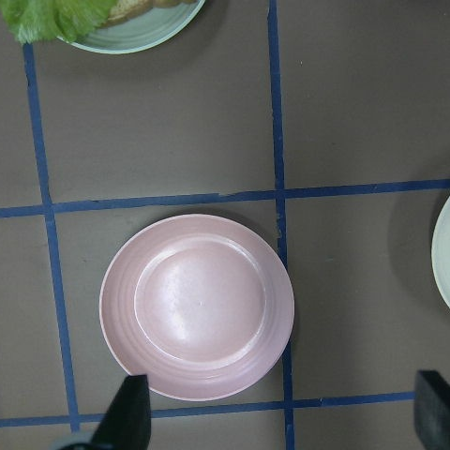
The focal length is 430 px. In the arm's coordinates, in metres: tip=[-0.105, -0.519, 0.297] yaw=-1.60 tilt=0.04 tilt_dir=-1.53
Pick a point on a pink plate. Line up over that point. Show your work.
Pink plate: pixel (196, 306)
Going straight down, the gripper lands at: (248, 248)
Gap right in the image ≈ -0.058 m
Gap up in the image ≈ -0.062 m
Image right, in the arm's axes = (cos(yaw), sin(yaw)) = (cos(-1.60), sin(-1.60)) = (-0.029, -1.000)
Image up, in the arm's axes = (-sin(yaw), cos(yaw)) = (1.000, -0.029)
Move = gap right × image right + gap up × image up = -0.058 × (-0.029, -1.000) + (-0.062) × (1.000, -0.029) = (-0.060, 0.060) m
New position = tip + move = (-0.105, -0.519) + (-0.060, 0.060) = (-0.165, -0.459) m
Distance to move = √((-0.060)² + 0.060²) = 0.085 m
Lined up already (within 0.02 m)? 0.085 ≥ 0.02, so no
